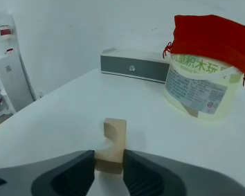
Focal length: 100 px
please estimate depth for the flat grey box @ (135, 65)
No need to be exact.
~13 in
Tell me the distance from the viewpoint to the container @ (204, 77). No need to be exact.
~6 in
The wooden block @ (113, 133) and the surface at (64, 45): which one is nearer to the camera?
the wooden block @ (113, 133)
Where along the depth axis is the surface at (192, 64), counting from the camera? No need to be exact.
~7 in
